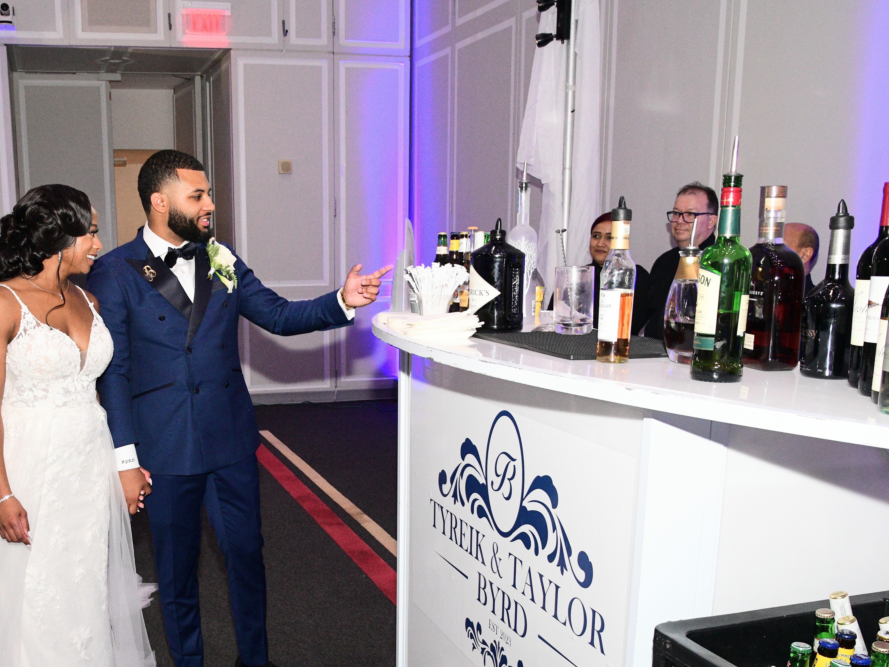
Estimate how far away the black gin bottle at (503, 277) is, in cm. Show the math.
Endpoints: (497, 219), (506, 329)
Actual span ≈ 28.9 cm
Span in pixels = sqrt((506 - 497)^2 + (329 - 219)^2) = 110 px
Focal length ≈ 760 px
Distance = focal length * actual span / span in pixels = 760 * 28.9 / 110 = 199.7 cm
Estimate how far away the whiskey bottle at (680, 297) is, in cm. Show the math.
Endpoints: (686, 247), (678, 362)
Actual span ≈ 23.5 cm
Span in pixels = sqrt((686 - 678)^2 + (362 - 247)^2) = 115 px
Distance = focal length * actual span / span in pixels = 760 * 23.5 / 115 = 155.3 cm
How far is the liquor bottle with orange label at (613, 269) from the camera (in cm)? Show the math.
Endpoints: (624, 197), (609, 362)
Actual span ≈ 33.5 cm
Span in pixels = sqrt((624 - 609)^2 + (362 - 197)^2) = 166 px
Distance = focal length * actual span / span in pixels = 760 * 33.5 / 166 = 153.4 cm
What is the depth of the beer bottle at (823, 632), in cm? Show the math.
Endpoints: (820, 608), (816, 649)
Actual span ≈ 6.6 cm
Span in pixels = sqrt((820 - 816)^2 + (649 - 608)^2) = 41 px
Distance = focal length * actual span / span in pixels = 760 * 6.6 / 41 = 122.3 cm
